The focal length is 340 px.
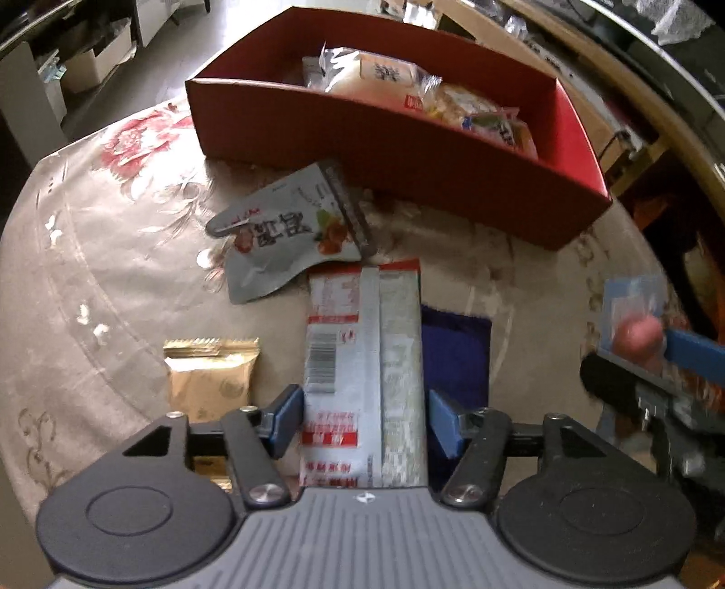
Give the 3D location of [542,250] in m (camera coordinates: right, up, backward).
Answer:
(0.134, 0.049, -0.228)

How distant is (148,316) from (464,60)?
337 mm

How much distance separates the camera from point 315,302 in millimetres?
163

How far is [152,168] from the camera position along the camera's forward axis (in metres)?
0.197

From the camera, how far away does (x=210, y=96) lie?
0.513 ft

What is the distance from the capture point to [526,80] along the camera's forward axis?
24.5 cm

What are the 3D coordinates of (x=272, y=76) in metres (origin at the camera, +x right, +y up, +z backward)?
(-0.084, 0.216, -0.242)

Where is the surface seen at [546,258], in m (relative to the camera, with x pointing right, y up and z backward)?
(0.137, 0.043, -0.226)

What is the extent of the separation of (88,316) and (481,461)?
8.38 inches

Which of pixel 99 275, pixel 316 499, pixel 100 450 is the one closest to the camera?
pixel 316 499

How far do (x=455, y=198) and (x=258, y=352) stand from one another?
6.07 inches

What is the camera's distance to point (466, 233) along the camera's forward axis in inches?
8.60

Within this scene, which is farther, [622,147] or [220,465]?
[622,147]

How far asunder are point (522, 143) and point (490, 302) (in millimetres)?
132

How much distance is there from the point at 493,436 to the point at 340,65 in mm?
226

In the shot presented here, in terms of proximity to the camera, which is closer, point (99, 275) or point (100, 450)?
point (100, 450)

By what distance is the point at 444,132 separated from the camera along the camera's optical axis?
16.1cm

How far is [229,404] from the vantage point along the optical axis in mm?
144

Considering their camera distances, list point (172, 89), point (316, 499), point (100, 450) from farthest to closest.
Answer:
point (172, 89) > point (100, 450) > point (316, 499)

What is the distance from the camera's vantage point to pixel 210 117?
0.564 feet

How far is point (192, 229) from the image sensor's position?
18.5 centimetres

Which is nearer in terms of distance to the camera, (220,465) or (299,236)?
(220,465)

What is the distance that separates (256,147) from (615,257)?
31.1 centimetres
